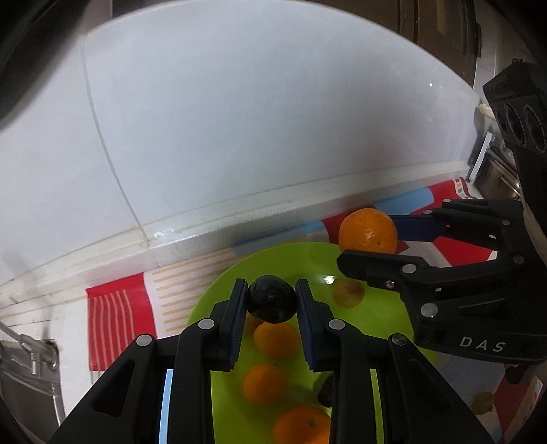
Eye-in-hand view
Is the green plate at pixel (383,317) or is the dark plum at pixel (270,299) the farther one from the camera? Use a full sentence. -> Of the two, the green plate at pixel (383,317) and the dark plum at pixel (270,299), the farther is the green plate.
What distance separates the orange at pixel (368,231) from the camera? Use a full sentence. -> The orange at pixel (368,231) has a depth from the camera of 11.1 centimeters.
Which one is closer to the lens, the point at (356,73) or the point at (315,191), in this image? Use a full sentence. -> Comparing how far the point at (356,73) and the point at (315,191) are from the camera, the nearer is the point at (356,73).
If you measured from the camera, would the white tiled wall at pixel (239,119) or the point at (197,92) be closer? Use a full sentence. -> When the white tiled wall at pixel (239,119) and the point at (197,92) are compared by distance to the camera, the closer is the point at (197,92).
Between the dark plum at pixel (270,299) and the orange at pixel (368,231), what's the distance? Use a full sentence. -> The real-world distance between the dark plum at pixel (270,299) and the orange at pixel (368,231) is approximately 6.6 centimeters.
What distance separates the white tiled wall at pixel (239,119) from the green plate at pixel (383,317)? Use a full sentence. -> A string stretched from the white tiled wall at pixel (239,119) to the green plate at pixel (383,317) would measure 21.0 centimeters.
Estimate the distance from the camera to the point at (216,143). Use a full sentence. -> The point at (216,143) has a depth from the camera of 15.2 centimeters.
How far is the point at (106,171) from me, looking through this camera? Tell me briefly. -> The depth of the point at (106,171) is 12.5 centimeters.
